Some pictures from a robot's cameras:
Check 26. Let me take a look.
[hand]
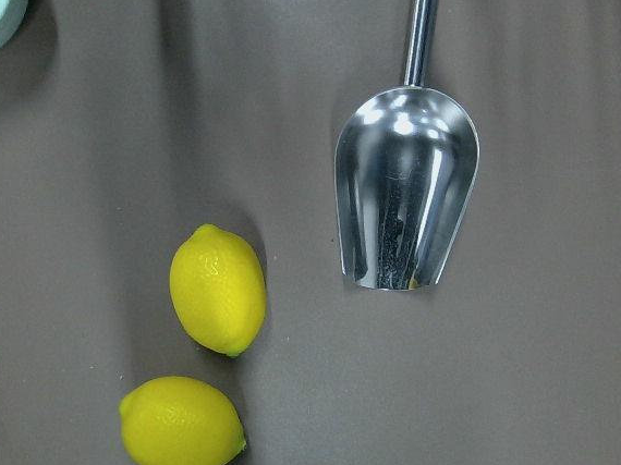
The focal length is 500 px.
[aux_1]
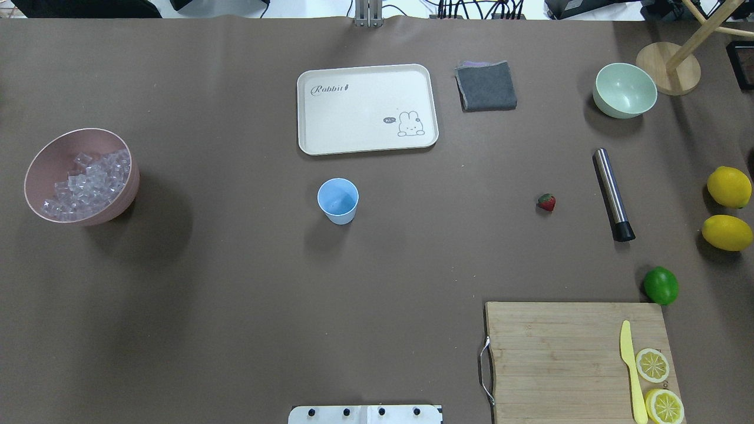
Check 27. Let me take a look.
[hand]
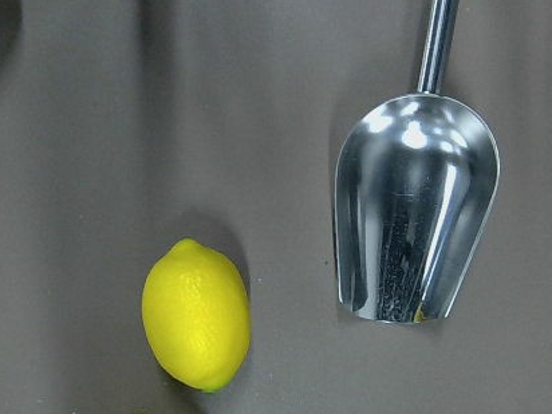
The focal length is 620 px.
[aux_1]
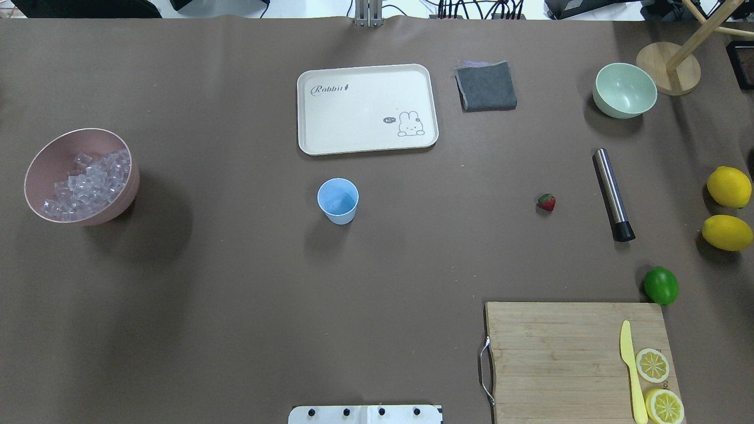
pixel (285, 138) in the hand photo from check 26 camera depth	381 mm
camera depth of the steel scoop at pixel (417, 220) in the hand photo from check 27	383 mm
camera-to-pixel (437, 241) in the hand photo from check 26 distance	361 mm
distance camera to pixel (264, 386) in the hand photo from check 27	410 mm
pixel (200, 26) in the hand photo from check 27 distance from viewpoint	411 mm
